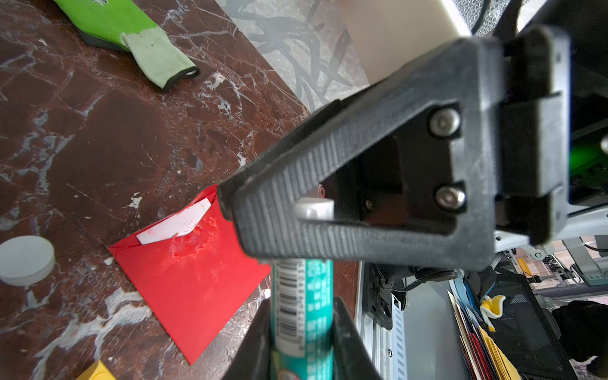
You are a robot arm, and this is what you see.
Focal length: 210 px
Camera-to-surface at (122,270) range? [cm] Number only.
16.9
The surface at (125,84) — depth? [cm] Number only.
23.5
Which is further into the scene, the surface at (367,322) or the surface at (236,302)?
surface at (367,322)
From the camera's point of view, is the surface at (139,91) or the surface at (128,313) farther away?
surface at (139,91)
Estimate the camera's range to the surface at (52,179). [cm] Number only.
16.5
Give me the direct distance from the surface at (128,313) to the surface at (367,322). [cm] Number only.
30.9
